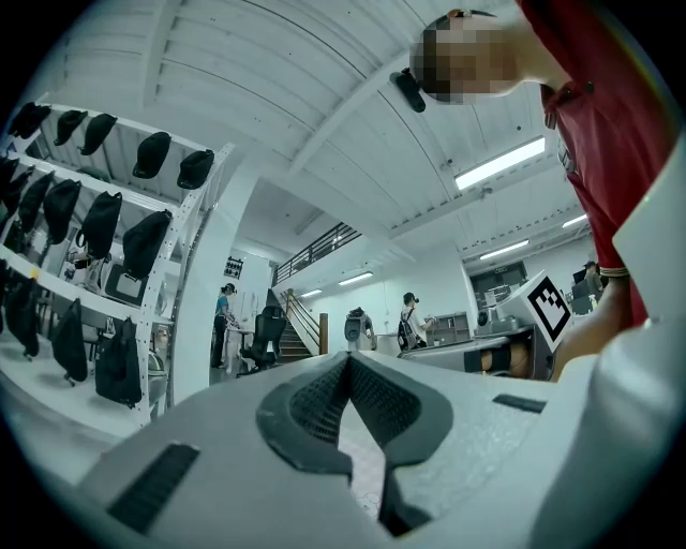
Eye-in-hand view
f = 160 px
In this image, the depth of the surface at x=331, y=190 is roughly 2.04 metres.
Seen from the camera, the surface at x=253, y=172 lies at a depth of 1.32 metres.
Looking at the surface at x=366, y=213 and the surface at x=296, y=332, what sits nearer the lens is the surface at x=366, y=213.
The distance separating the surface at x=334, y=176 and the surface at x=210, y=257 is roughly 1.68 metres.
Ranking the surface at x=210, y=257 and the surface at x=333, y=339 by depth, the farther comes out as the surface at x=333, y=339.
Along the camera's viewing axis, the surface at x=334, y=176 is 1.87 metres out.
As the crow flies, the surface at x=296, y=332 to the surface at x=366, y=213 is 3.23 metres.
